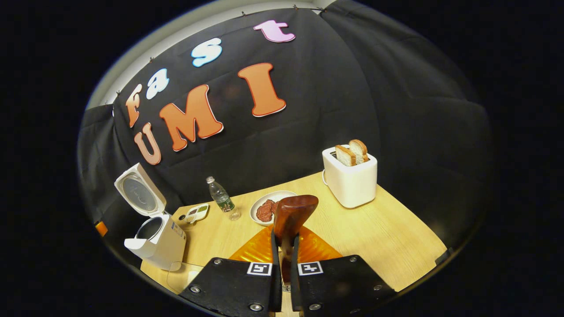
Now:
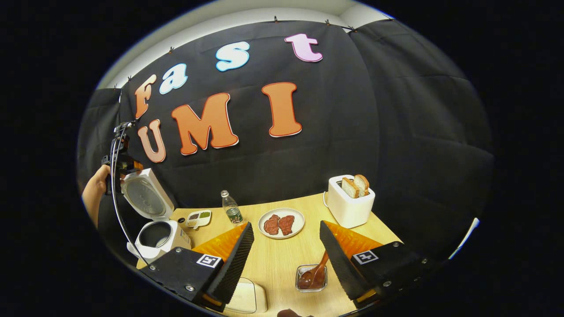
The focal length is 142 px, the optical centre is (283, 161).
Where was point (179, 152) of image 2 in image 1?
[172, 150]
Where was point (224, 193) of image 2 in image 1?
[209, 179]
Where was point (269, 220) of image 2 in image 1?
[263, 206]
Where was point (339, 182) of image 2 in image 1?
[333, 153]
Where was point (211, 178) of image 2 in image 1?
[205, 171]
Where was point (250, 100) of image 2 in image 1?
[228, 86]
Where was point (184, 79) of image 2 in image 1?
[166, 81]
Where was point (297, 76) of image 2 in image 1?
[272, 56]
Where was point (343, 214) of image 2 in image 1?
[342, 190]
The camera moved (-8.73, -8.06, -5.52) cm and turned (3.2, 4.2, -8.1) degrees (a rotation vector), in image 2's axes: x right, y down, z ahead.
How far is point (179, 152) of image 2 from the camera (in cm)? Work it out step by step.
Match in image 1: (172, 150)
Lens distortion: too large to triangulate
Depth by eye ≈ 65.9 cm
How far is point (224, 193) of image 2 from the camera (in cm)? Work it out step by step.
Match in image 1: (209, 179)
Lens distortion: too large to triangulate
Depth by eye ≈ 50.7 cm
